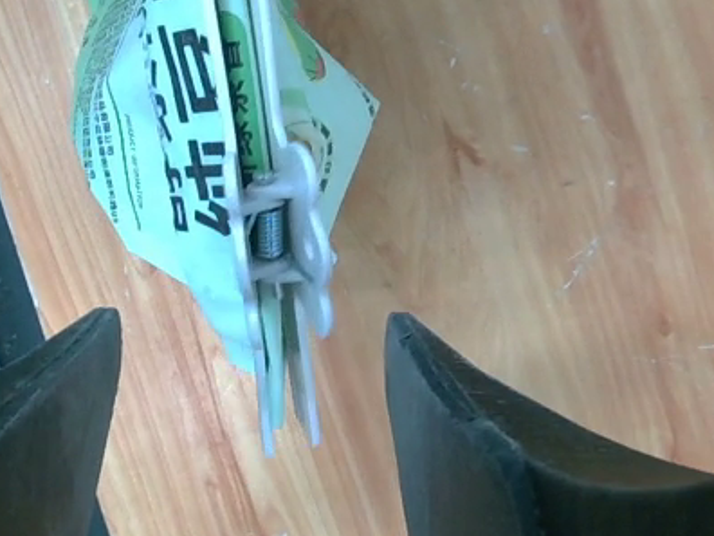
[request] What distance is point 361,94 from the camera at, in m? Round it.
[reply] 0.21 metres.
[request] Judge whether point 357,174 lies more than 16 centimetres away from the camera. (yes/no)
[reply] Yes.
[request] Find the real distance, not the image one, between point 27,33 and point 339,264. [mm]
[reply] 174 millimetres.
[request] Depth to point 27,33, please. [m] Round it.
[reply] 0.30 metres.
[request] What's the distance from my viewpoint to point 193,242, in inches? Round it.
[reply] 8 inches.
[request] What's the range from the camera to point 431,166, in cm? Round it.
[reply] 30 centimetres.
